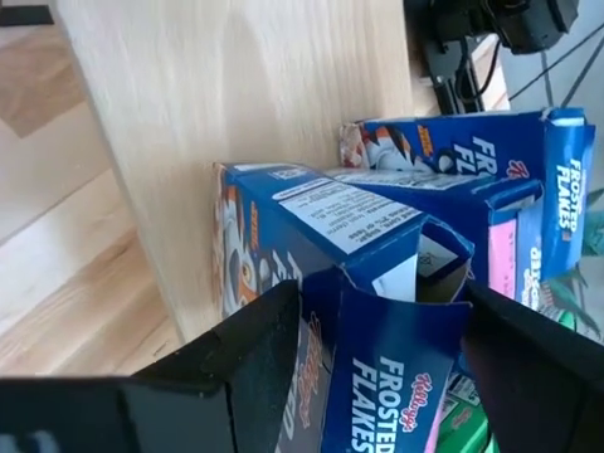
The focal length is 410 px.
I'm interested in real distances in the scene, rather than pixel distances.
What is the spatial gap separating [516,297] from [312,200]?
8.7 centimetres

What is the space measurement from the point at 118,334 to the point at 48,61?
0.651ft

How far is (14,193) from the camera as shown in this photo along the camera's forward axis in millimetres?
275

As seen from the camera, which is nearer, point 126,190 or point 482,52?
point 126,190

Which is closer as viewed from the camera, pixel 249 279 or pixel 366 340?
pixel 366 340

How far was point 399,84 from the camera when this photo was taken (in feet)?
0.869

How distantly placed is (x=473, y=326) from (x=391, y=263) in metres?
0.024

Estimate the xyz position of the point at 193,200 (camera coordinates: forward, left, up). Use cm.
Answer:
(19.0, 4.9, 1.2)

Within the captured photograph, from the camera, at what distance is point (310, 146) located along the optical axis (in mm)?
227

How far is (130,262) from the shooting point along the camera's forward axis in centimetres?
32.7

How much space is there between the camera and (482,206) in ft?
0.431

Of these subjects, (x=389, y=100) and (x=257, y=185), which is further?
(x=389, y=100)

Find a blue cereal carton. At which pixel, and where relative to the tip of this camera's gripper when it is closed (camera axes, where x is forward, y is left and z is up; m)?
(390, 359), offset (-0.022, 0.002, -0.009)

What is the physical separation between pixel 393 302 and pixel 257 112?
148 millimetres

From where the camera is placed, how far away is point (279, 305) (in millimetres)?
87

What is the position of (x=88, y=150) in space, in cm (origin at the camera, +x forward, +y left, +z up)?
(29.8, 14.8, 5.3)

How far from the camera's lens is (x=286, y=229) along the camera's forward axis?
0.113 metres

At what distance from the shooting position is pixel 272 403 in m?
0.081
